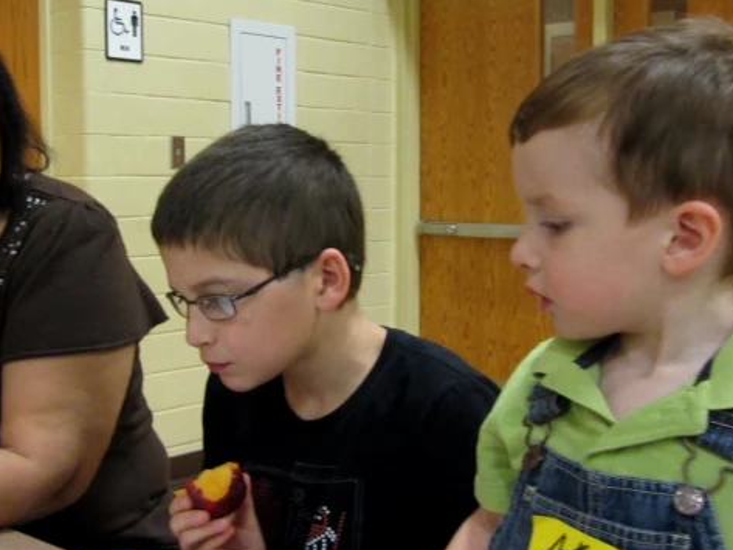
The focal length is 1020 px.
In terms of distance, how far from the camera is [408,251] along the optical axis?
463cm

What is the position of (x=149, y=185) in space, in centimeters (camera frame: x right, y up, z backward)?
(-77, 32, -358)

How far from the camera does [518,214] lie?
4.24 m

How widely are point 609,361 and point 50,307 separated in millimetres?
722

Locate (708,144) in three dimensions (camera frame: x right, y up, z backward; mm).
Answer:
(288, 110, -868)

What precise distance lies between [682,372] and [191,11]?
10.2 feet

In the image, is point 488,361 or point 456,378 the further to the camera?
point 488,361

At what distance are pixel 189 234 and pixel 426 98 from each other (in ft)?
11.5

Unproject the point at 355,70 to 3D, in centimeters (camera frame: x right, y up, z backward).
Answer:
(-5, 88, -438)

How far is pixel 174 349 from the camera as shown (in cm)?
373

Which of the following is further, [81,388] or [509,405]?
[81,388]

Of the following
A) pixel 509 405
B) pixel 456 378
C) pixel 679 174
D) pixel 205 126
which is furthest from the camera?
pixel 205 126

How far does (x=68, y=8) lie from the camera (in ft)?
11.1

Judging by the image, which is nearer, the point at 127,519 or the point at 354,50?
the point at 127,519

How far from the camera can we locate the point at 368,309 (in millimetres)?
4526

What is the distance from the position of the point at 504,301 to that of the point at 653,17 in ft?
4.16

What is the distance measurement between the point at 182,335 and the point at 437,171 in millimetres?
1436

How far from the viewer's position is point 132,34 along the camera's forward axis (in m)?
3.49

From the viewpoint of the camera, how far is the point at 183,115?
3695 millimetres

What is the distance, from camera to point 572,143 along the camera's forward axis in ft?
2.92

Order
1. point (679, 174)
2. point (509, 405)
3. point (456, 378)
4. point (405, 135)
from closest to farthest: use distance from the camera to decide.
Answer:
point (679, 174), point (509, 405), point (456, 378), point (405, 135)

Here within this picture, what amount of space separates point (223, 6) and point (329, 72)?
609 millimetres

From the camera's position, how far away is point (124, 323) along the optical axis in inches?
53.3
